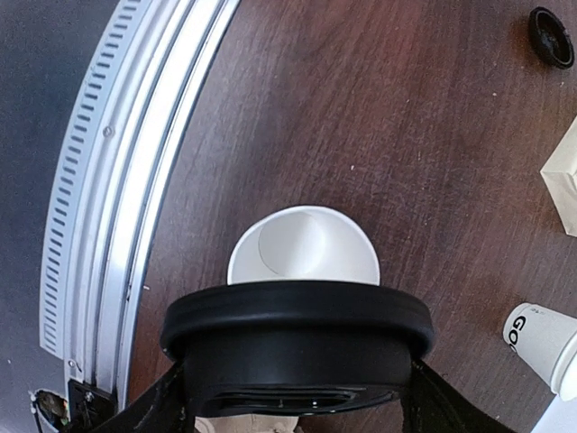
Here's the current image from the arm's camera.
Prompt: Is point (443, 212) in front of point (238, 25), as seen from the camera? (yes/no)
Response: No

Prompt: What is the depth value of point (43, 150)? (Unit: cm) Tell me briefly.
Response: Point (43, 150) sits 24.4 cm from the camera.

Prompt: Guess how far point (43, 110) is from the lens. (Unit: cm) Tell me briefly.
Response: In camera coordinates, point (43, 110) has a depth of 23.8 cm.

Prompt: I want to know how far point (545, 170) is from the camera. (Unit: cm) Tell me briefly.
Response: In camera coordinates, point (545, 170) has a depth of 28.3 cm.

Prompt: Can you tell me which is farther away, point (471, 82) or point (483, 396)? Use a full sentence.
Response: In terms of distance to the camera, between point (471, 82) and point (483, 396) the larger belongs to point (483, 396).

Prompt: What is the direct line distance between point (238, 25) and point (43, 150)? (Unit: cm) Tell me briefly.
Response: The straight-line distance between point (238, 25) and point (43, 150) is 23.9 cm.

